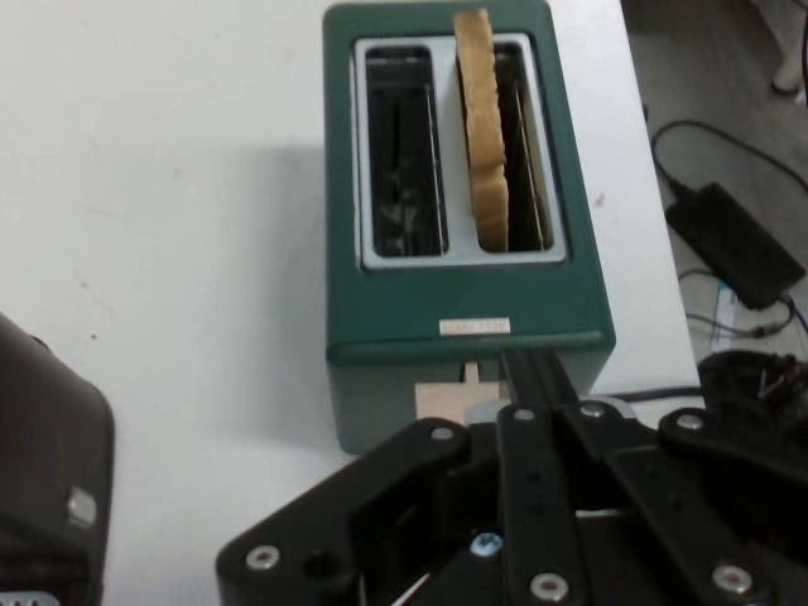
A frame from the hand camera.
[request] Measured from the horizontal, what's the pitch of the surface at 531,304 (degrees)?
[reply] 2
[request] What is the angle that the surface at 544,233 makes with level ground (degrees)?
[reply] 83
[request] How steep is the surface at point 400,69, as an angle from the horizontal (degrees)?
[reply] 81
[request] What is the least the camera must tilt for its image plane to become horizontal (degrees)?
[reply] 28
